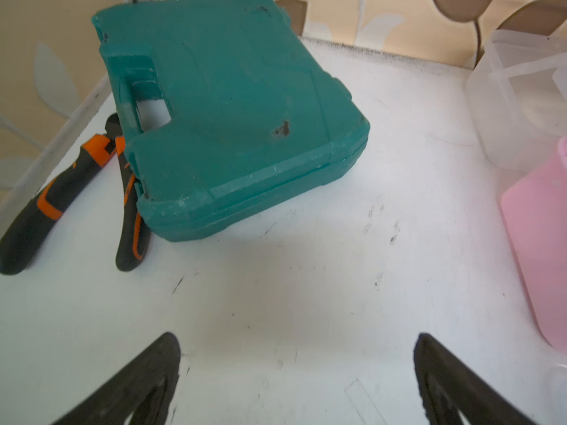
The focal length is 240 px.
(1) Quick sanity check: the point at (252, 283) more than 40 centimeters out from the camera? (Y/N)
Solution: N
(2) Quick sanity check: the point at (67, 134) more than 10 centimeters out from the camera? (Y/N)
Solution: Y
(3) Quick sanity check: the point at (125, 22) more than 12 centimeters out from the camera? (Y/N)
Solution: Y
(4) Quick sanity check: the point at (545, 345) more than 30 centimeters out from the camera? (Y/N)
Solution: N
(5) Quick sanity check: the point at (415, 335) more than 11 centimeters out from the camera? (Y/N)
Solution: Y
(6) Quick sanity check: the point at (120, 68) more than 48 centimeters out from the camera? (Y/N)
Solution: N
